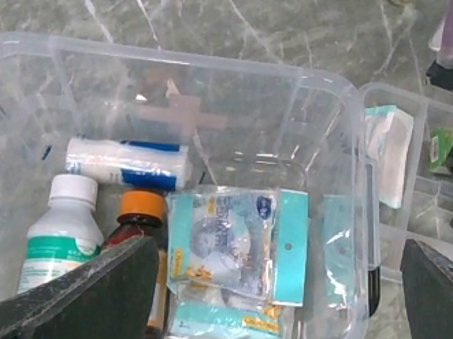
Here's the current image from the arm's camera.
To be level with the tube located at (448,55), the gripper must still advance 17 centimeters.
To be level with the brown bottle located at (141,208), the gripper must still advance 13 centimeters.
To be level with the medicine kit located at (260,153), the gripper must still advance 19 centimeters.
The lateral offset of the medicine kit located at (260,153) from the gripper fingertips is 3 centimeters to the left.
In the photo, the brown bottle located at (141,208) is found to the left of the gripper.
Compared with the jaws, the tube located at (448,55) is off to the right.
